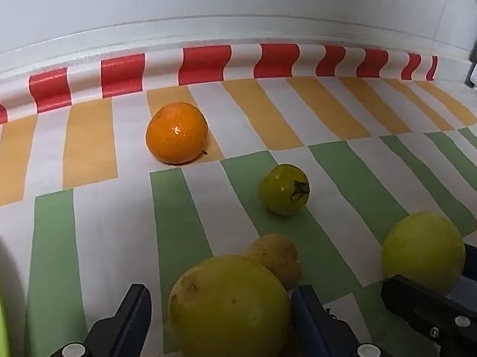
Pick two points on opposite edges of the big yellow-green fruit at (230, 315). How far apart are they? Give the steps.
Real size ≈ 4.3 cm
Endpoints: (168, 315), (290, 315)
Apparent size = 290 - 168 = 122 px
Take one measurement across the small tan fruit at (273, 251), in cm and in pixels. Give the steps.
Real size ≈ 2.7 cm
Endpoints: (258, 238), (301, 275)
Apparent size = √((301 - 258)² + (275 - 238)²) = 57 px
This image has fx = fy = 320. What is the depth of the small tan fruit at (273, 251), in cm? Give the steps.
Distance = focal length × real size / apparent size = 320 × 2.7 / 57 = 15.2 cm
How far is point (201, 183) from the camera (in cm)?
19.6
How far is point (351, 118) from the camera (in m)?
0.264
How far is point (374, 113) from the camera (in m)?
0.275
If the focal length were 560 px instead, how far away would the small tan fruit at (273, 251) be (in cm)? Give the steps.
Distance = focal length × real size / apparent size = 560 × 2.7 / 57 = 26.5 cm
